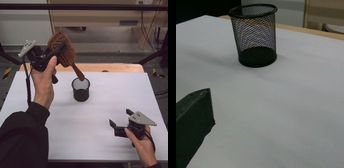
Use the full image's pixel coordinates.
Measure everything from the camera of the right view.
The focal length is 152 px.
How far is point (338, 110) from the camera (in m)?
0.210
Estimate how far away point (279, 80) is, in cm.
26.6
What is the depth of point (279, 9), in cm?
150.0
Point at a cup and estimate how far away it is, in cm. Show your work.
Location: (253, 34)
Endpoints: (234, 35), (275, 35)
Span in pixels = 275 - 234 = 41 px
Real span ≈ 7.7 cm
Distance = focal length × real span / span in pixels = 152 × 7.7 / 41 = 28.5 cm
